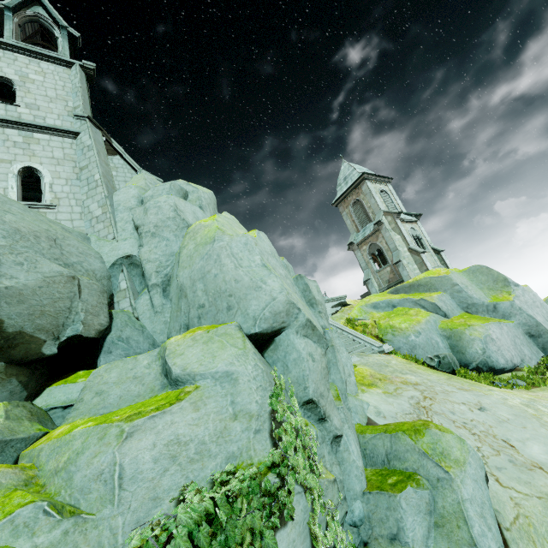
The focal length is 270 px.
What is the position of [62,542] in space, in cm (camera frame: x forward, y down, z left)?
(288, 282, 222)

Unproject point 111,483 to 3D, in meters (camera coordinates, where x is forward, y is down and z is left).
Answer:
(3.38, 2.58, 2.00)

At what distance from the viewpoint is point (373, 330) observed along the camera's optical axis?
17.6m

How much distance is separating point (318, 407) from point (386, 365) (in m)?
7.18

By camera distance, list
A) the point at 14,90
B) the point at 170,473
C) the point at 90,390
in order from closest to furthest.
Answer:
1. the point at 170,473
2. the point at 90,390
3. the point at 14,90

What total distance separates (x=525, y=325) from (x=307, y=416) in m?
18.0

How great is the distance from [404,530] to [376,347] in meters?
9.28

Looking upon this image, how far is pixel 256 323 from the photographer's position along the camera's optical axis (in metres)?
6.17

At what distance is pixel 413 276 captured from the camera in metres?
27.0

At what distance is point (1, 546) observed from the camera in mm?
2652

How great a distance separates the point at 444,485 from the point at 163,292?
9.37m

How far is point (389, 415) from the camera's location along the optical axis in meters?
8.41

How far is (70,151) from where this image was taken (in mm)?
12352

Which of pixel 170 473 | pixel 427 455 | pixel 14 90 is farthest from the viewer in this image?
pixel 14 90

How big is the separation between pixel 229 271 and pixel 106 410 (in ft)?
11.9

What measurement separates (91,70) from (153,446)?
19.5m

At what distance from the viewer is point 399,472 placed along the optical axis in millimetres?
6535

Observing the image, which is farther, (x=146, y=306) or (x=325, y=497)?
(x=146, y=306)

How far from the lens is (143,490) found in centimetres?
345

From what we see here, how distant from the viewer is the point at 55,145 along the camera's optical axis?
12102mm

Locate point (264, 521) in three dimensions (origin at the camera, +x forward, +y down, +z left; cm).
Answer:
(326, 294, 12)

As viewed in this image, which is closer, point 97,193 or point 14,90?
point 97,193

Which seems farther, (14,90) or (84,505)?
(14,90)
